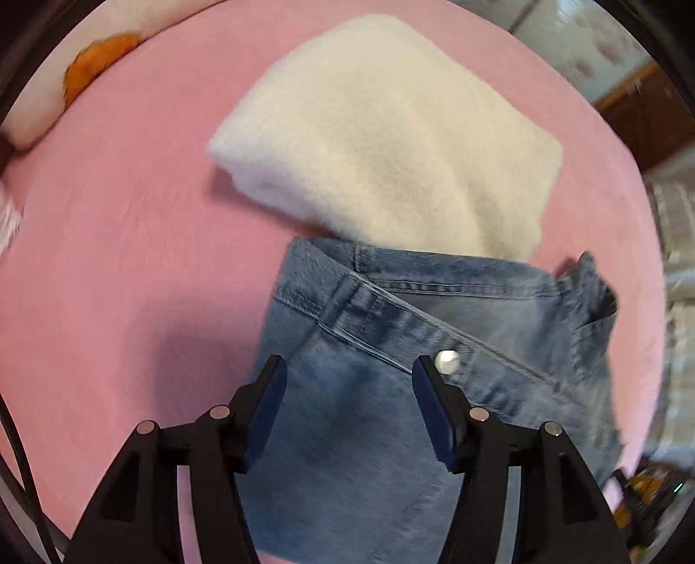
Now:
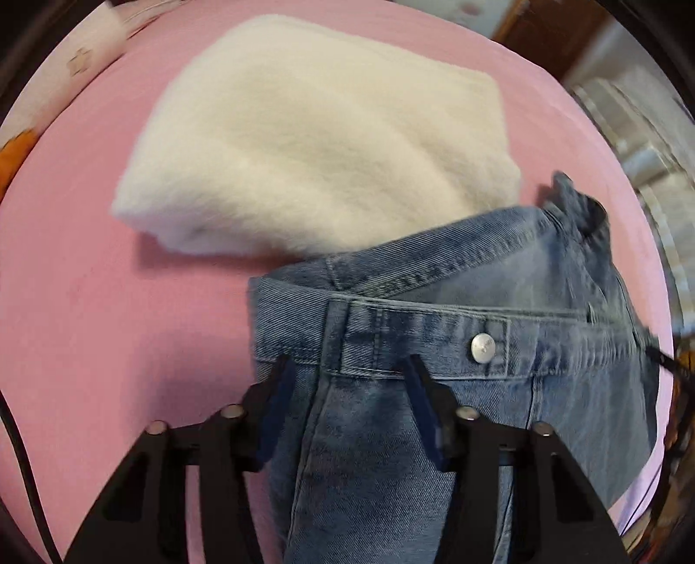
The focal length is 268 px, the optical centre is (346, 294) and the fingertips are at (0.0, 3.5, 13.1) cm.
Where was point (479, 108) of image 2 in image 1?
[532, 170]
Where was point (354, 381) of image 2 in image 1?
[338, 341]
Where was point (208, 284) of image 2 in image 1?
[260, 228]
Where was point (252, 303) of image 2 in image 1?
[288, 255]
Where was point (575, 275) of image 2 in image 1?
[564, 347]
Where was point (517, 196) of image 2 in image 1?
[529, 256]
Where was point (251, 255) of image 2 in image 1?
[302, 220]
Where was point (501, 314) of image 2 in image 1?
[474, 343]
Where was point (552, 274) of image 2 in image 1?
[539, 335]
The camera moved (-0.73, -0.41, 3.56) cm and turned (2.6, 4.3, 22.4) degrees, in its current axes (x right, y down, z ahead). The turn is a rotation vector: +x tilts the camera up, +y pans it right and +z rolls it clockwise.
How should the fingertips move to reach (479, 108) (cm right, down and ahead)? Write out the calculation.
Match in image 1: (532, 170)
Lens distortion: too large to triangulate
Depth by eye ≈ 15.3 cm
Right of the camera ≈ 10.5 cm
Down from the camera ≈ -14.6 cm
From the fingertips = (right, down, depth) − fingertips = (10.5, -14.6, 15.3) − (0.0, 3.5, 13.1) = (10.5, -18.1, 2.2) cm
Would the fingertips close on that exact spot? no
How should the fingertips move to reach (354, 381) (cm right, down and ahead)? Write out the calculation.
Match in image 1: (338, 341)
Lens distortion: small
Without the rotation = (338, 341) rotated by (-2.6, -4.3, -22.4) degrees = (339, 357)
Disparity in y = 357 − 381 = -24 px
Pixels from centre = 357 − 294 = 63 px
Depth = (focal length × move down − pixels from centre × move ahead) / disparity = (268 × (-0.41) − 63 × 3.56) / (-24) = (-109.88 − 224.28) / (-24) = -334.16 / (-24) = 13.9 cm
Right of the camera ≈ 0.4 cm
Down from the camera ≈ 4.7 cm
From the fingertips = (right, down, depth) − fingertips = (0.4, 4.7, 13.9) − (0.0, 3.5, 13.1) = (0.4, 1.2, 0.8) cm
Would the fingertips close on that exact spot? maybe
